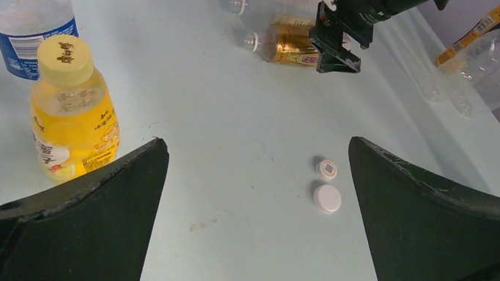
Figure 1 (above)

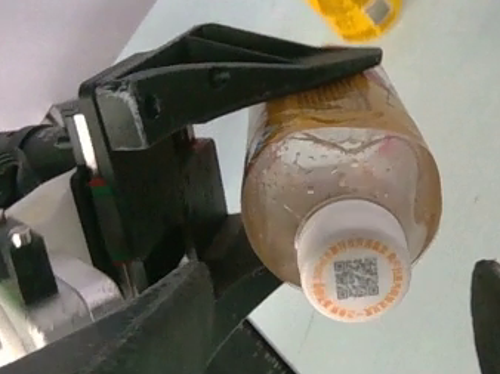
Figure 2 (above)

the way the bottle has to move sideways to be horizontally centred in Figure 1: right.
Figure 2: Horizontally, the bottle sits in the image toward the right.
